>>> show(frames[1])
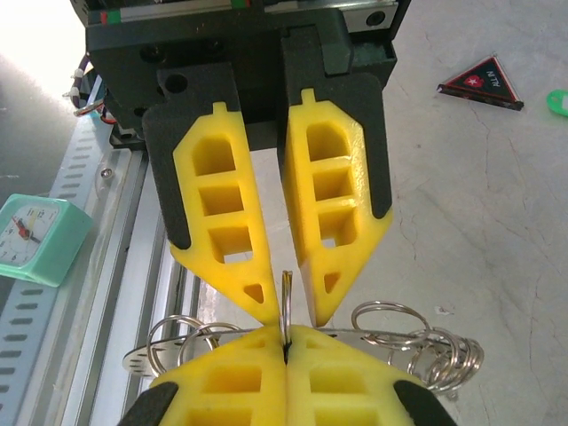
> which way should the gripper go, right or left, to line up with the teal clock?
left
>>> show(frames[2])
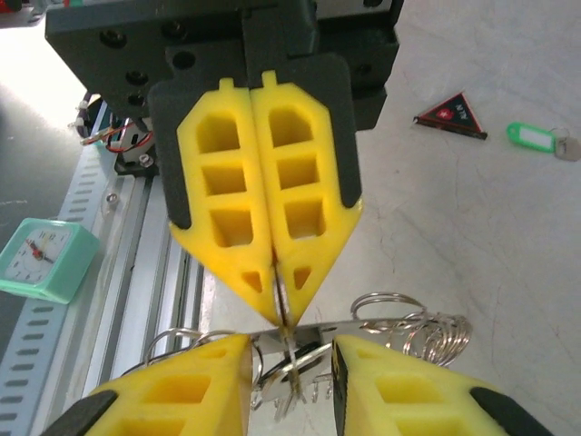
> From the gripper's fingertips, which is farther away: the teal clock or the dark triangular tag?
the dark triangular tag
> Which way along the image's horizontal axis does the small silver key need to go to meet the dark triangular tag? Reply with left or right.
left
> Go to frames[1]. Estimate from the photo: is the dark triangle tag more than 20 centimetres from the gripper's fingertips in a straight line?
yes
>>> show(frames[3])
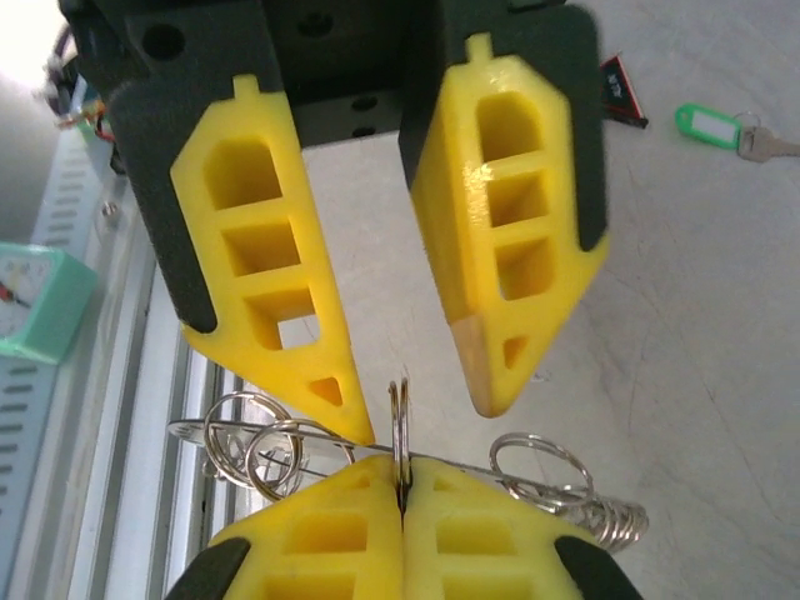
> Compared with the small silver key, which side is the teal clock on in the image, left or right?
left
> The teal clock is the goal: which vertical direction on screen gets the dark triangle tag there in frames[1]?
down
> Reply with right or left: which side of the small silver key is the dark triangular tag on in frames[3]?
left
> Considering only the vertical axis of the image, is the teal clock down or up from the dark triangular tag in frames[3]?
down
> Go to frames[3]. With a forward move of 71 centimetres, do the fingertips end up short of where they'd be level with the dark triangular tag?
no
